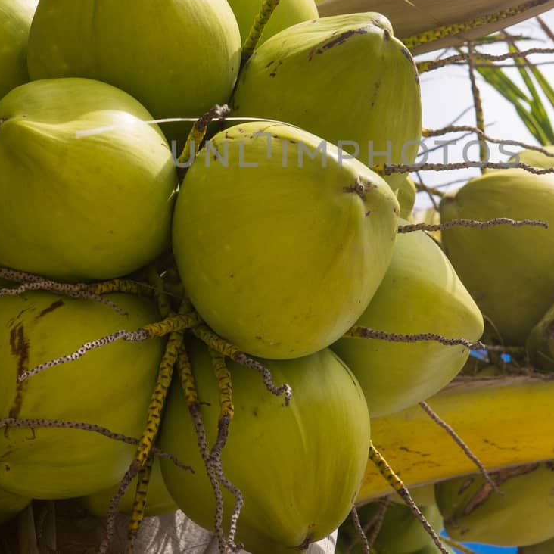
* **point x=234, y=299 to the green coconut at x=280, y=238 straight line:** 0.07 m
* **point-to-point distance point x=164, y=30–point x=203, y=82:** 0.07 m
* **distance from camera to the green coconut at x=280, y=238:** 1.35 m
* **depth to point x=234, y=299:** 1.37 m
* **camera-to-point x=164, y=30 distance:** 1.49 m
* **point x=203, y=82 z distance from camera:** 1.52 m
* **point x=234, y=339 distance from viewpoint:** 1.41 m
